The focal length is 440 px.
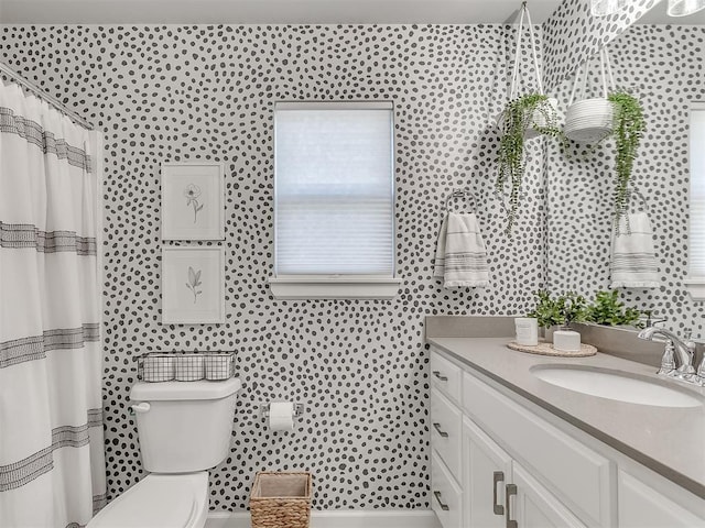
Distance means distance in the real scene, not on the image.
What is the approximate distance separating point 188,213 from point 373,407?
54.8 inches

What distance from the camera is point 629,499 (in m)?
0.85

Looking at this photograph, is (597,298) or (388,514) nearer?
(597,298)

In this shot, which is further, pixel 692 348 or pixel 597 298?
pixel 597 298

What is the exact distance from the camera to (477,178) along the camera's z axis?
92.4 inches

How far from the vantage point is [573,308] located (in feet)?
6.70

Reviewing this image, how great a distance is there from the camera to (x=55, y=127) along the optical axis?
1.87 meters

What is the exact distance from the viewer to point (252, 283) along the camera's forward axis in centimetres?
229

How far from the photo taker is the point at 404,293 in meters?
2.32

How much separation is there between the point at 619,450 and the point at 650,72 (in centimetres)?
141

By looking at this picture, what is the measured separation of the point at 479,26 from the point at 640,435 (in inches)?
85.2

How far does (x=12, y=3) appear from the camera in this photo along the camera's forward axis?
2.15m

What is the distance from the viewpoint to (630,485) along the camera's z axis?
2.81 feet

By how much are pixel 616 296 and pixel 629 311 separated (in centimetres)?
8

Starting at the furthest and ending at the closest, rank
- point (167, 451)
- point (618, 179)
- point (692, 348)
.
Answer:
point (167, 451) → point (618, 179) → point (692, 348)

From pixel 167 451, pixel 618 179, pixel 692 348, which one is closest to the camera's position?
pixel 692 348

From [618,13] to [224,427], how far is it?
2.51 metres

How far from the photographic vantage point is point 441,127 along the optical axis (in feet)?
7.67

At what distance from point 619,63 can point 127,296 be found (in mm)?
2490

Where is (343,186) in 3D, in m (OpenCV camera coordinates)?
(-0.05, -0.40, 2.29)

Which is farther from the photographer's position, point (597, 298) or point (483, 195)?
point (483, 195)

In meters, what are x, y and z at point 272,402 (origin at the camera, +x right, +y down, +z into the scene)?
(-0.41, 0.71, 2.27)

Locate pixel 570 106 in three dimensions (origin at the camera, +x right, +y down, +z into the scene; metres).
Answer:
(1.00, -0.72, 2.03)
